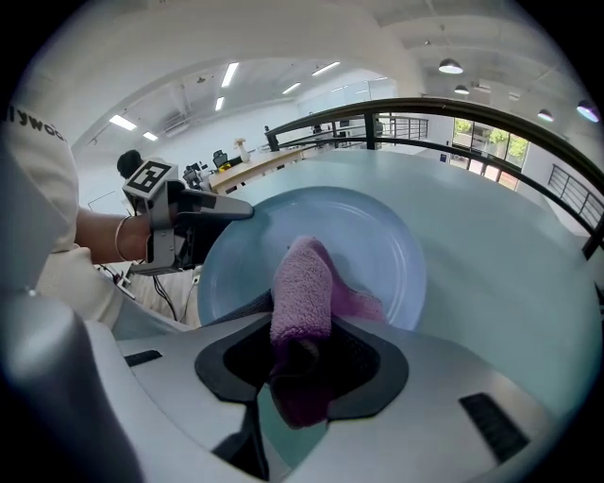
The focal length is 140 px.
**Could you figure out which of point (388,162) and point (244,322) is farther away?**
point (388,162)

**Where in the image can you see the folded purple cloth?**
(304,284)

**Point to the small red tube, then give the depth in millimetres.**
can't see any small red tube

